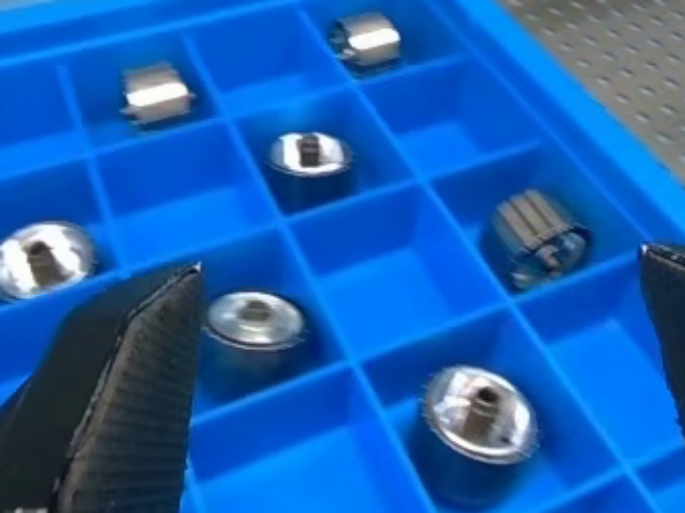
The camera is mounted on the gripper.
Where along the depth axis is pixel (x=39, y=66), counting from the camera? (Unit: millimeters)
The depth is 314 millimeters.
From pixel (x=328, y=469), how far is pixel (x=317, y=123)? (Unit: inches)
Estimated: 5 inches.
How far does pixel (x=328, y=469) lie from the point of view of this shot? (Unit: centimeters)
Depth: 25 centimeters.
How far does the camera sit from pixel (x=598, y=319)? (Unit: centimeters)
Approximately 28 centimeters.
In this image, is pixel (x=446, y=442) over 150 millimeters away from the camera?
yes
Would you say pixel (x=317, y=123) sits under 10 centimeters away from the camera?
no
